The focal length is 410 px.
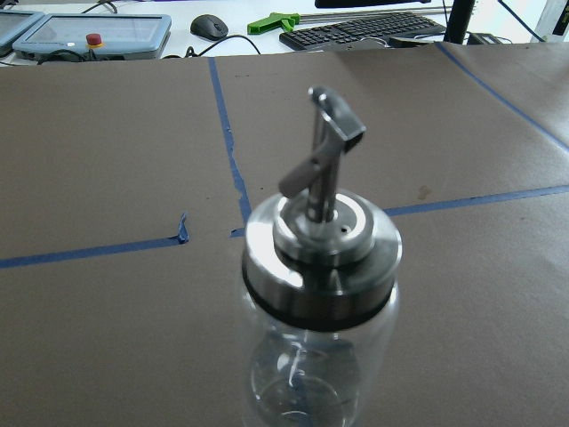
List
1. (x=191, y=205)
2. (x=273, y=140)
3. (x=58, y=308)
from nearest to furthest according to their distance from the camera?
(x=58, y=308), (x=191, y=205), (x=273, y=140)

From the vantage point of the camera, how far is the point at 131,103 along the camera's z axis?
0.534 m

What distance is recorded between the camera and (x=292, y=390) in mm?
144

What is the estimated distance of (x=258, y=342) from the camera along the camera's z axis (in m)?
0.138

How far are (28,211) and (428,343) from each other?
0.358 metres

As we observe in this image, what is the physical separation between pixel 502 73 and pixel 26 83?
2.366 ft

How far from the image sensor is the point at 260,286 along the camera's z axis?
124 mm

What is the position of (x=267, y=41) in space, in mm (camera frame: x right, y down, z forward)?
(-44, -411, 990)

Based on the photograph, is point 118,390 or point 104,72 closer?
point 118,390

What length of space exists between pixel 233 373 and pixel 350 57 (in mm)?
574

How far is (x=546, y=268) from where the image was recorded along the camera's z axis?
1.153 ft

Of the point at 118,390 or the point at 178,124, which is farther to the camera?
the point at 178,124

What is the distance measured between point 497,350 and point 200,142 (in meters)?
0.354

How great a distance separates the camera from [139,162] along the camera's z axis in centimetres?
43.7

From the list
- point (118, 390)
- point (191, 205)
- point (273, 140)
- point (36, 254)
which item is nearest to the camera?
point (118, 390)

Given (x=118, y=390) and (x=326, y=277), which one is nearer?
(x=326, y=277)

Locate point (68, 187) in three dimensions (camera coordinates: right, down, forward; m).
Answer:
(-0.212, -0.024, 0.402)

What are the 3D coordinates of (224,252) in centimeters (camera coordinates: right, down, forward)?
(-5.2, 3.4, 34.7)

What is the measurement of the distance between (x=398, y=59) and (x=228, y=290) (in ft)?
1.782

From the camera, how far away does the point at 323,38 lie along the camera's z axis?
973mm

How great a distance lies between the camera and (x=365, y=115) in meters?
0.540

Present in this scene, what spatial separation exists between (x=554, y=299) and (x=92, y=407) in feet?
1.127

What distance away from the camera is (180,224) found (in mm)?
367
